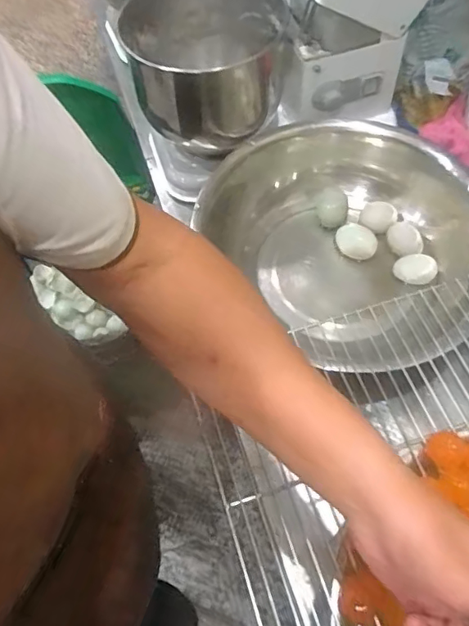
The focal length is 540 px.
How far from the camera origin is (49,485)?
34.1cm

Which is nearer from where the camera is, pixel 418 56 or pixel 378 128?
pixel 378 128

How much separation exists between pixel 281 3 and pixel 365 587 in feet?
2.273

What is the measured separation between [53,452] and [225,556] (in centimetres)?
105.3

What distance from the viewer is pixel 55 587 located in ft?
1.599

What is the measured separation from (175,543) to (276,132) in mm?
1000

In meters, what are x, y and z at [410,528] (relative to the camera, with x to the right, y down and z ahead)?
(0.106, 0.128, 0.334)

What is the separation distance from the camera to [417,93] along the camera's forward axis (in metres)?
0.829

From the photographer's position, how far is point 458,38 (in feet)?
2.661

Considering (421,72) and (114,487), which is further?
(421,72)

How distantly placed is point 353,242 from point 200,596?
92.2 cm

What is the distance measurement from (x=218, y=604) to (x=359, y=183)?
0.983 metres

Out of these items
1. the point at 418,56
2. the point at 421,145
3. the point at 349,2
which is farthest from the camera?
the point at 418,56

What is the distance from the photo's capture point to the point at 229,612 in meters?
1.239

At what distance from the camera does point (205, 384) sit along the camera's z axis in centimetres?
38.9

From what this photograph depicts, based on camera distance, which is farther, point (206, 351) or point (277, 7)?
point (277, 7)

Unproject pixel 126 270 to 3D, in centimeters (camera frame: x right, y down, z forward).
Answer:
(-7.4, -3.0, 36.7)

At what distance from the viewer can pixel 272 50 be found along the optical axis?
705 mm

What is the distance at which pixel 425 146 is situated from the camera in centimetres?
72.8

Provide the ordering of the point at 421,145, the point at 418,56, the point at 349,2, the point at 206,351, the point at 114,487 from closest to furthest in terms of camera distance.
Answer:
1. the point at 206,351
2. the point at 114,487
3. the point at 349,2
4. the point at 421,145
5. the point at 418,56

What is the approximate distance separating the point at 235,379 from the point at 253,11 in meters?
0.602

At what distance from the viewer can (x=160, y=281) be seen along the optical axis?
1.246 ft

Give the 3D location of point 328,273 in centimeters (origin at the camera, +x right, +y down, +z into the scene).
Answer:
(13.6, -5.9, 77.5)
